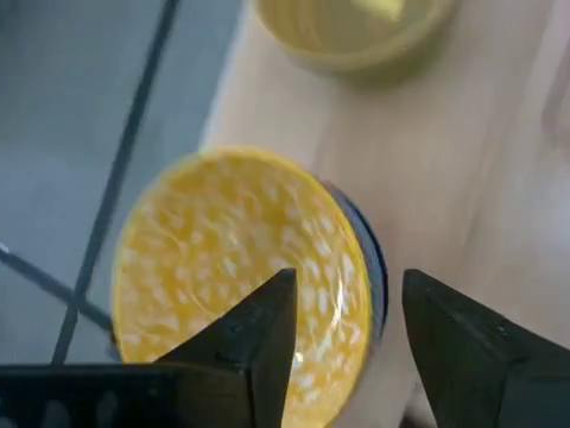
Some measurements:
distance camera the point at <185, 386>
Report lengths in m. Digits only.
0.037

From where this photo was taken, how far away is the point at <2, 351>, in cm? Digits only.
194.5

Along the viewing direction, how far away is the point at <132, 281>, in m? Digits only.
0.192

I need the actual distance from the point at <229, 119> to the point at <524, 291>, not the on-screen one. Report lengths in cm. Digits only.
29.4

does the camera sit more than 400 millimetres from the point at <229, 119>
no

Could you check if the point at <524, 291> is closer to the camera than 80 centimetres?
yes

